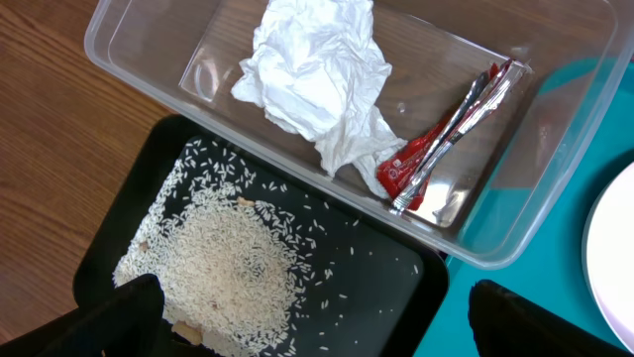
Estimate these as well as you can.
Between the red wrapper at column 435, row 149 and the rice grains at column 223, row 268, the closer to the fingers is the red wrapper.
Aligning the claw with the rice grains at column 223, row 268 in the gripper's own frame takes 8.7 centimeters left and 13.1 centimeters down.
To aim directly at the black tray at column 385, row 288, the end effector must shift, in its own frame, down.
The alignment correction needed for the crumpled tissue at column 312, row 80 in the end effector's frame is 0.4 centimeters left and 2.8 centimeters up.
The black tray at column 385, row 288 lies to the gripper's right.
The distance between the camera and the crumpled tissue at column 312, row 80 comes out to 26.7 centimeters.
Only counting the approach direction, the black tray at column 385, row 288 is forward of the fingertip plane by 13.8 centimeters.
